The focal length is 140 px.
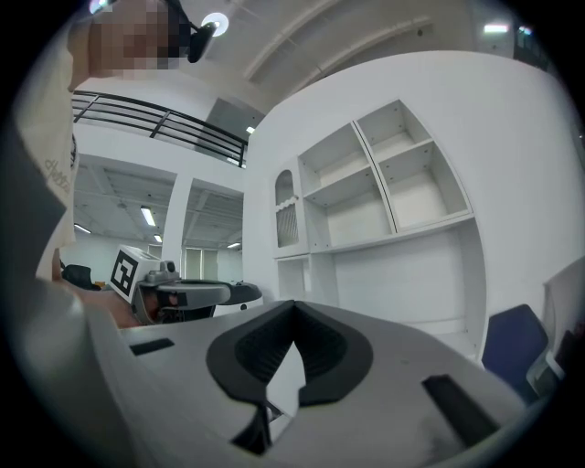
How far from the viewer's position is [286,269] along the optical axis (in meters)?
0.921

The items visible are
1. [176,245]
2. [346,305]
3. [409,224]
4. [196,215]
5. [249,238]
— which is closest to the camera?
[409,224]

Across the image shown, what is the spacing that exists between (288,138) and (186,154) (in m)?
1.456

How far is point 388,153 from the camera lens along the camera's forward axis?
2.217 feet

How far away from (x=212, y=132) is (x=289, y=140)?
1960mm

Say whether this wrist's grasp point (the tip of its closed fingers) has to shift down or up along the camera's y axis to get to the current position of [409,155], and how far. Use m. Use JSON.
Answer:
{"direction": "up", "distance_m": 0.373}

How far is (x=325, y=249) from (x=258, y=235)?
1102 millimetres

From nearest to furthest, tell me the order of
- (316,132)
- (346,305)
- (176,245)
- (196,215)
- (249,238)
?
(346,305) → (316,132) → (176,245) → (249,238) → (196,215)

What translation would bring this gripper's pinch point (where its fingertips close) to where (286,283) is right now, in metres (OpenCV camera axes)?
(-0.038, 0.309, 0.783)

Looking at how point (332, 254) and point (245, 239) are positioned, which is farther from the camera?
point (245, 239)

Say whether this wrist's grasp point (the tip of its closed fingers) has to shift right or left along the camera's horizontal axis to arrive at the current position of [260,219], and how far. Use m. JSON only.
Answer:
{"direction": "left", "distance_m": 0.386}

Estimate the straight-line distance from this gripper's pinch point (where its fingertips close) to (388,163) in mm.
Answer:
681

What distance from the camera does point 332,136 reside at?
0.718 m

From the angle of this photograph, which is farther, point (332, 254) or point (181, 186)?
point (181, 186)

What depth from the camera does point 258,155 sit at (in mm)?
1942

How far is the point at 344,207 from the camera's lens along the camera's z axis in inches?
33.90

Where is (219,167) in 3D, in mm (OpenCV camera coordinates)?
(-1136, -967, 1877)

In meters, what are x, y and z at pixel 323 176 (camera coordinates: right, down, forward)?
(0.230, -0.411, 1.008)

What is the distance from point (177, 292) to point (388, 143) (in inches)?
43.61

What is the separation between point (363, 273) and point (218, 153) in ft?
9.077

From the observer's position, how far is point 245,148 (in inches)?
100.86

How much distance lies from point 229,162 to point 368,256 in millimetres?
2661

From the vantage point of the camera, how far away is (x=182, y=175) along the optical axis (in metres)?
1.445

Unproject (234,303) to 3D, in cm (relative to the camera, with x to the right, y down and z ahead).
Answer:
(-42.9, 53.8, 88.9)

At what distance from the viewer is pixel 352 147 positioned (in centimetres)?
79.3

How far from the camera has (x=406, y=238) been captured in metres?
0.504

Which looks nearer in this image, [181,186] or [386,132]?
[386,132]
